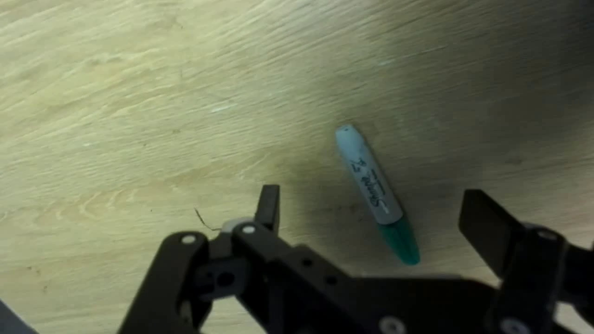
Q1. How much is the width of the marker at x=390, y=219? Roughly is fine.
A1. 2 centimeters

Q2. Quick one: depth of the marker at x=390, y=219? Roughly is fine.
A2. 26 centimeters

